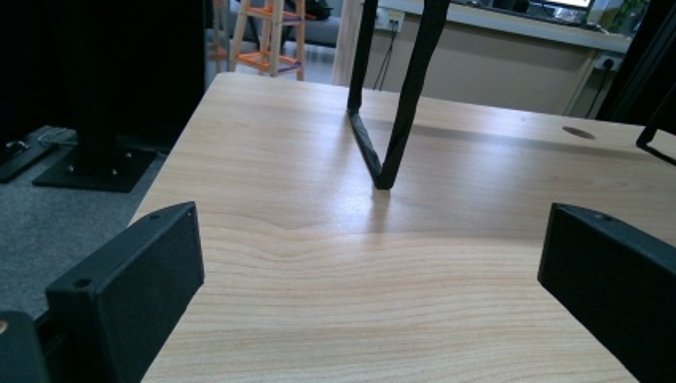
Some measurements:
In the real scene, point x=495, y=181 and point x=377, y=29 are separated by 1352 millimetres, point to point.
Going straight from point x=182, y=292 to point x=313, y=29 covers 3646 millimetres.
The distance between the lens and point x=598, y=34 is 1584 millimetres.
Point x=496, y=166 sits 350 millimetres from the camera.
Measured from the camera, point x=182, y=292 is 81 millimetres away.
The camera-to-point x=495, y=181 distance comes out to 321 millimetres.
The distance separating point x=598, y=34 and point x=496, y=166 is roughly 1761 millimetres.
